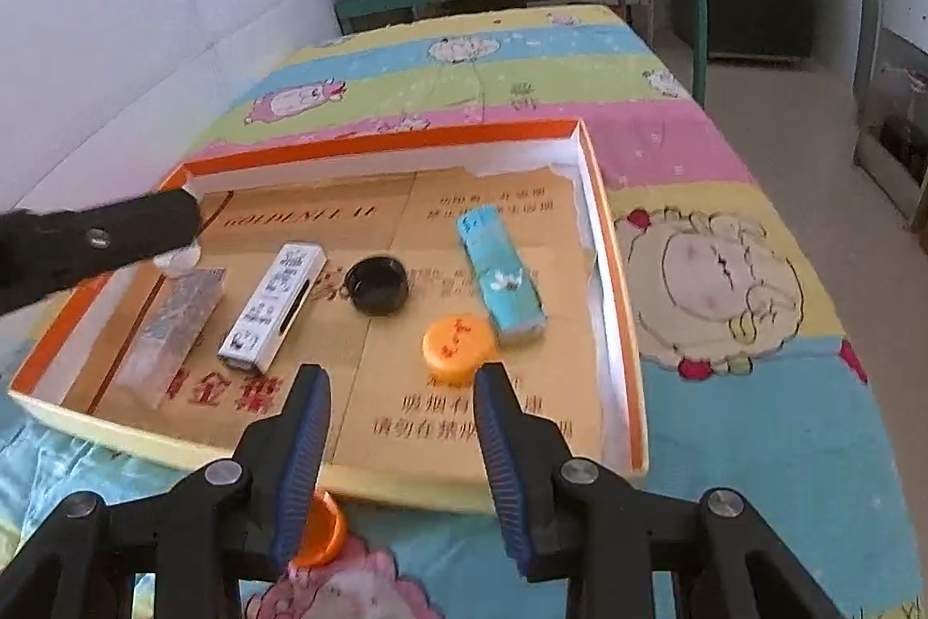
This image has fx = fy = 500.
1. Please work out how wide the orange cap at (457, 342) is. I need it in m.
0.030
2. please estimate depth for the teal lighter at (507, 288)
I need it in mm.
217
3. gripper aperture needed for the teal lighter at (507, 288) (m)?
0.023
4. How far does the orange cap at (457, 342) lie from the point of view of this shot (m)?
0.200
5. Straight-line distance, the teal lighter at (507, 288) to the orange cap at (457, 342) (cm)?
3.6
